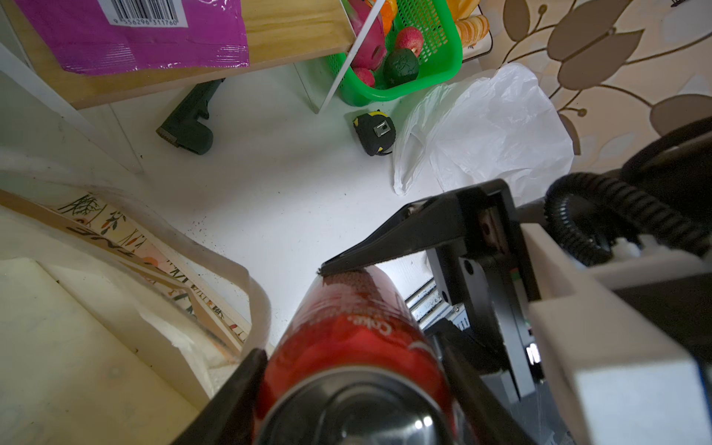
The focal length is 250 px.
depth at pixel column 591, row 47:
51 centimetres
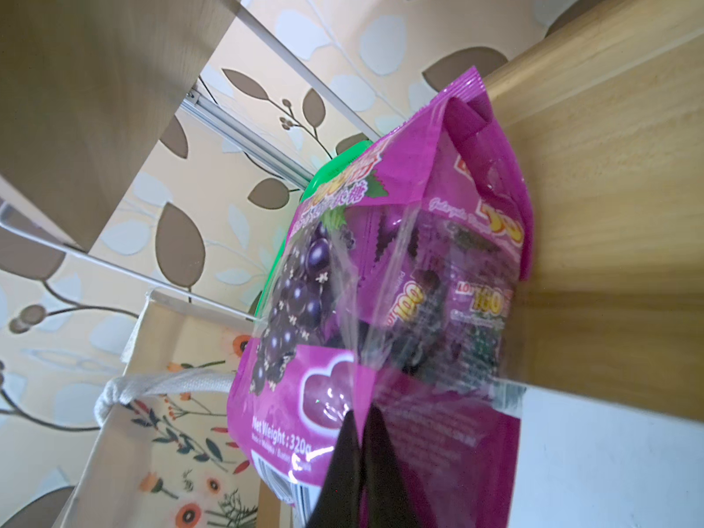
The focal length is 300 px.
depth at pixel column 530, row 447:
24 centimetres
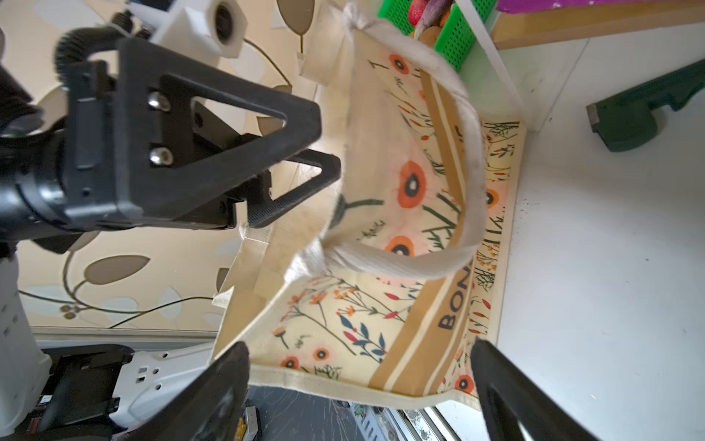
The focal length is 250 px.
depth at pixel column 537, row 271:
29 centimetres
